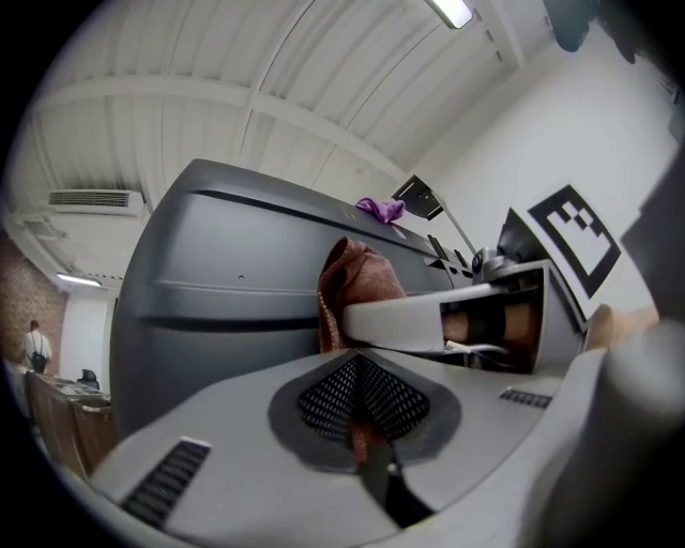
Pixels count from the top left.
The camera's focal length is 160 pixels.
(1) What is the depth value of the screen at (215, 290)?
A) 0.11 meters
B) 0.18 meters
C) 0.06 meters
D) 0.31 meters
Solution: A) 0.11 meters
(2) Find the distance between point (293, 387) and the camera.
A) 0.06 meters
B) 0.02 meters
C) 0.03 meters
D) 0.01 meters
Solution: A) 0.06 meters
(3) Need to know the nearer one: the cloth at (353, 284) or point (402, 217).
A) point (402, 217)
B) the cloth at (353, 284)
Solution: B) the cloth at (353, 284)
